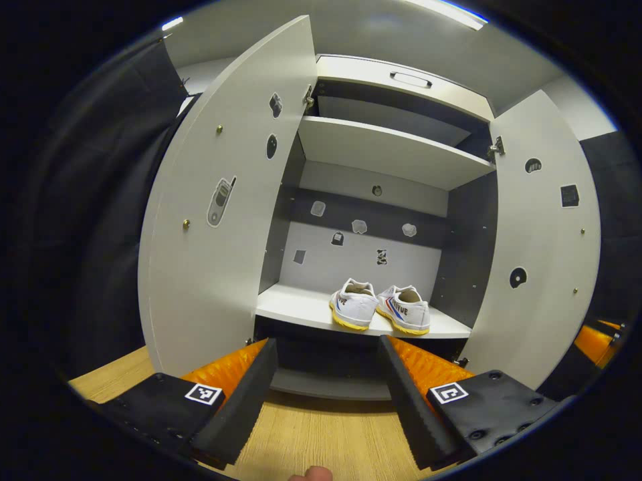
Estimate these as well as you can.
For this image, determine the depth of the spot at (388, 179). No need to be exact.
25 in
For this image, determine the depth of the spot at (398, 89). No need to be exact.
14 in
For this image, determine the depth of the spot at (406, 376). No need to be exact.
3 in
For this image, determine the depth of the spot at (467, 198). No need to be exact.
20 in
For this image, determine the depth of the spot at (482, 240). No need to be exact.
16 in
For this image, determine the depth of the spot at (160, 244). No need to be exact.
5 in
